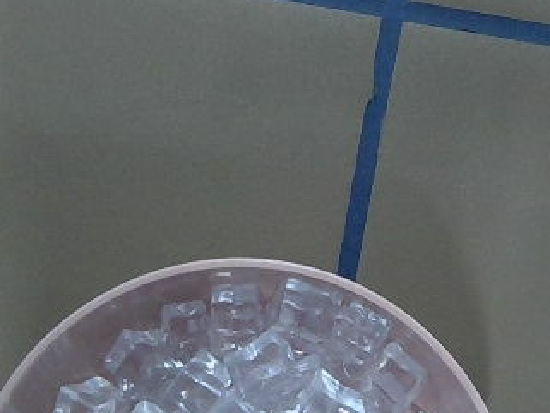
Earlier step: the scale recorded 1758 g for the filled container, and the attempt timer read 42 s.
Query: How far away does the surface at (64,309) sit from the point where this was shot? Tell me briefly.
Result: Looks like 39.0 centimeters.
Query: What's the range from the camera to the surface at (487,381)? Tell me briefly.
Result: That's 37.7 centimeters.
Query: Can you see whether the surface at (300,276) or the surface at (549,316) is farther from the camera? Tell me briefly.
Result: The surface at (549,316), it's more distant.
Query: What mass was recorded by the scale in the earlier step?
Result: 1758 g
Query: Out of the pink bowl seen at (67,353) and the surface at (458,240), which is closer in? Tell me briefly.
Result: Pretty sure it's the pink bowl seen at (67,353).
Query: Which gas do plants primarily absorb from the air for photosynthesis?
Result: Carbon dioxide
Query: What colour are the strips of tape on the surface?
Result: The strips of tape are blue.
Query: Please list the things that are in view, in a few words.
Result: Pink bowl, clear cubes, blue tape, greyish-brown surface
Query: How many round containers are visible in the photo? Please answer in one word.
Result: One
